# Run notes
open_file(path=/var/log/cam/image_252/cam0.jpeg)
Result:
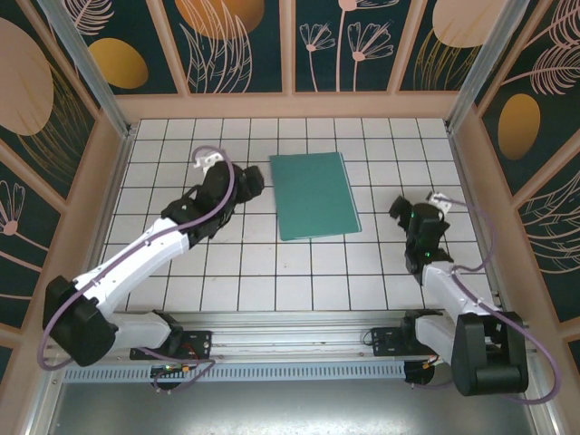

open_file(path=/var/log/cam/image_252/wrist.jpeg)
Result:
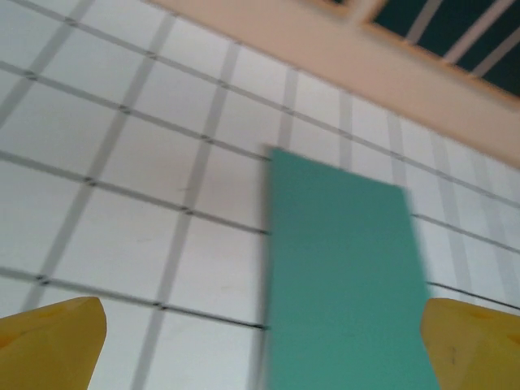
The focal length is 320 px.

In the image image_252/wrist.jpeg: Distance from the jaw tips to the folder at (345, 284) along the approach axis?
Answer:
22.4cm
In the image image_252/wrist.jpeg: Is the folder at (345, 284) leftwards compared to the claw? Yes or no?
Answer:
No
